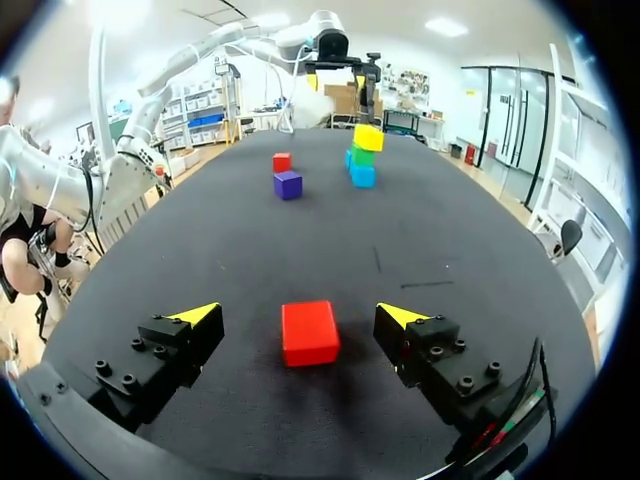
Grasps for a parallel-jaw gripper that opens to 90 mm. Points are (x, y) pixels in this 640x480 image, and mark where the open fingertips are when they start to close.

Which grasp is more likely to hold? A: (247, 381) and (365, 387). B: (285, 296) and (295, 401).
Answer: B

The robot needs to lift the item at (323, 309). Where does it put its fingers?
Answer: [[268, 343], [350, 338]]

